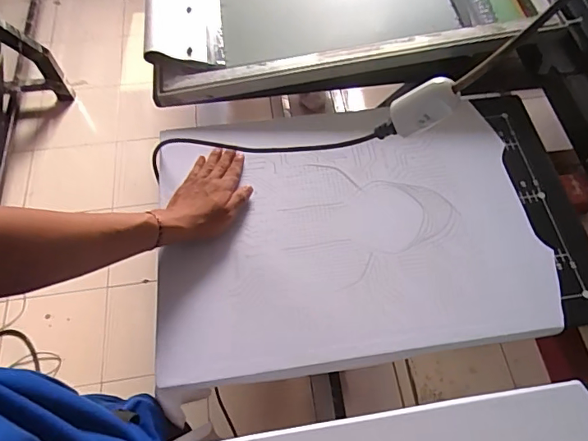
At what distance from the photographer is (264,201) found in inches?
26.91

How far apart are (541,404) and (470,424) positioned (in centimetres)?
9.0

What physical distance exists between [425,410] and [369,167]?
1.184 feet

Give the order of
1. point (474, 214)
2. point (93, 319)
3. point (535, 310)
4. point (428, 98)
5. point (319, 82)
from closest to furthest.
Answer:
point (428, 98), point (535, 310), point (474, 214), point (319, 82), point (93, 319)

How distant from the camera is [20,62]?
2.144 metres

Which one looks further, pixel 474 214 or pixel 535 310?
pixel 474 214

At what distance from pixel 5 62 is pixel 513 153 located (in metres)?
2.218

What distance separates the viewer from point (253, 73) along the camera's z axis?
77.8 cm

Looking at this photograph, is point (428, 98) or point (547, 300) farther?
point (547, 300)

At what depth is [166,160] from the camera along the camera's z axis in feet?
2.452

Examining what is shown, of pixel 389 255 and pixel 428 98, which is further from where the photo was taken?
pixel 389 255

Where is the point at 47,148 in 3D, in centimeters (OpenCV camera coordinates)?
(-106.2, -31.0, 208.2)

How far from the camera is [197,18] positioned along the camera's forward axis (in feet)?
2.858

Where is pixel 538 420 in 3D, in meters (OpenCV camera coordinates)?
(0.280, 0.229, 0.496)

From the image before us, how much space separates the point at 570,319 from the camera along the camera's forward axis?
0.567 metres

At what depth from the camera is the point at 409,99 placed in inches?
17.71

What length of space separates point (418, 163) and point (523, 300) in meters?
0.253

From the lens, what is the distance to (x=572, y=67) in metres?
0.780

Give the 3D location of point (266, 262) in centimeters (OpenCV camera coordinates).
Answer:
(-3.6, 5.8, 62.8)

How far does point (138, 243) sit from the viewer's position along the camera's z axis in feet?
1.862

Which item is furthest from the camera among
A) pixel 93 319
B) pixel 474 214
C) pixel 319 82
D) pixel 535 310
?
pixel 93 319

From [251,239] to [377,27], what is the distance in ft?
1.977

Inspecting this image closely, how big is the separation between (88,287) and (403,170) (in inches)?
51.63
